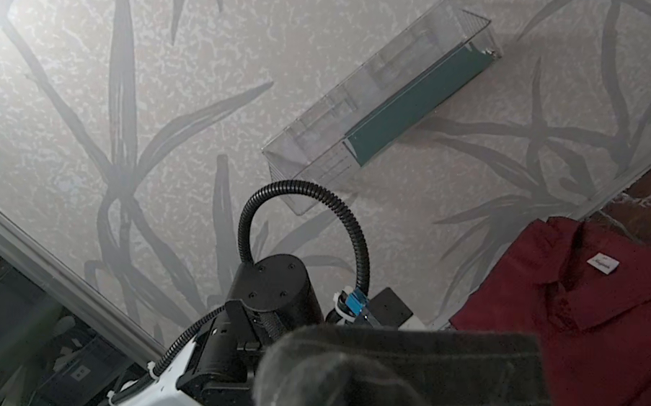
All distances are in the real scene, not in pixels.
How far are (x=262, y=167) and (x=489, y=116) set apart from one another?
37.9 centimetres

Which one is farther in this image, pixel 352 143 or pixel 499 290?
pixel 499 290

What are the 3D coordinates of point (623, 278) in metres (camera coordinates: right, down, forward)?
(0.387, 0.090, 0.656)

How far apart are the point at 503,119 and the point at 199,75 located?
49.2 centimetres

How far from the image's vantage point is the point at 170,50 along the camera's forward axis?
67.5 cm

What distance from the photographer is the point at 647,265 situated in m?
0.647

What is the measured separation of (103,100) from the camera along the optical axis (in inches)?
27.14

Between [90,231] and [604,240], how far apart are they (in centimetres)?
77.5

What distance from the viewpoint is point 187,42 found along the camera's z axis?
26.54 inches

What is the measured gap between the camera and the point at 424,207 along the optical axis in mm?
847

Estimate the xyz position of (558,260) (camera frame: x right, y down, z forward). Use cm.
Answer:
(33.6, 7.5, 72.6)

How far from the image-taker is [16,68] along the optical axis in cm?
65.3

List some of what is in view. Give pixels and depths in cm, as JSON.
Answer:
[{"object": "maroon shirt", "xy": [603, 324], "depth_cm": 64.1}]

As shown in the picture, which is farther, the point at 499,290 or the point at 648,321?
the point at 499,290

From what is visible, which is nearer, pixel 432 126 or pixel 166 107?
pixel 166 107

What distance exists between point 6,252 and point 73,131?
20.6cm

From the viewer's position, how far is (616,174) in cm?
87.3

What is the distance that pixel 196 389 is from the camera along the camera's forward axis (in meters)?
0.438
